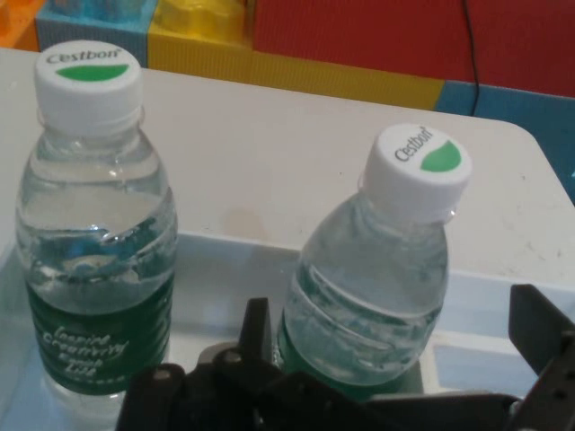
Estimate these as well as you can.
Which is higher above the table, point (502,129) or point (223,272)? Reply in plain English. It's point (223,272).
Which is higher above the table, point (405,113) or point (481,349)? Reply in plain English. It's point (481,349).
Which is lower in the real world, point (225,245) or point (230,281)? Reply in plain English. It's point (230,281).
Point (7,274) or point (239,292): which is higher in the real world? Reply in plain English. Point (7,274) is higher.
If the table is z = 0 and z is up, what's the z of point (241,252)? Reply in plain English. It's 6.9 centimetres up.
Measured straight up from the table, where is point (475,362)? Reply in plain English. It's 7.1 centimetres up.
